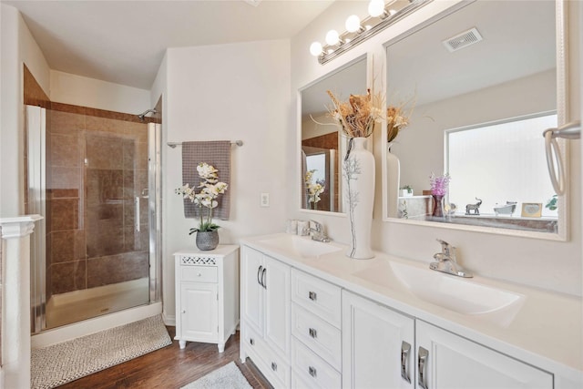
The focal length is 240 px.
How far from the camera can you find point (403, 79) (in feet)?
4.07

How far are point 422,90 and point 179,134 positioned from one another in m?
1.92

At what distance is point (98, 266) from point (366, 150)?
9.89 ft

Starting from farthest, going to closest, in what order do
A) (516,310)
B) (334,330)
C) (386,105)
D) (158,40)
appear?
(158,40) → (386,105) → (334,330) → (516,310)

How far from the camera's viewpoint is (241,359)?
165 cm

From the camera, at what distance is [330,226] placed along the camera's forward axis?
1.65m

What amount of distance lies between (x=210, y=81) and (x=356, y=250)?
1.91 meters

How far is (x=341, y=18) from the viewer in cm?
158

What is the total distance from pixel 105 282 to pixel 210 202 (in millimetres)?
1792

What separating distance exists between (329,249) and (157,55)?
7.84ft

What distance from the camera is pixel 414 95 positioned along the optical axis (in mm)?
1205

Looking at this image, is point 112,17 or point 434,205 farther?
point 112,17

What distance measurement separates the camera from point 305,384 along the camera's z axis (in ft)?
3.72

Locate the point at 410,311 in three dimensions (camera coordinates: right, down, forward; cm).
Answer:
(36, 35, 71)

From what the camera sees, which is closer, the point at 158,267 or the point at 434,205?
the point at 434,205

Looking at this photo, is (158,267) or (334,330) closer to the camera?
(334,330)

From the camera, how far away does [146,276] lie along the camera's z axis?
2.49 meters

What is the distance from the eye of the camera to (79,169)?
2.46m

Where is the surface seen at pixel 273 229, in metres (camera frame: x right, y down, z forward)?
(-0.16, 0.30, 2.10)

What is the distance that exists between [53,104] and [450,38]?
341 cm

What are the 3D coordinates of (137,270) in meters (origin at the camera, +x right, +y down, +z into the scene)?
(-1.70, 0.83, 2.62)

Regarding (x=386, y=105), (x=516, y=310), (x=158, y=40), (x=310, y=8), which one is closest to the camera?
(x=516, y=310)

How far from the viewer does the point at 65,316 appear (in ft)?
6.89
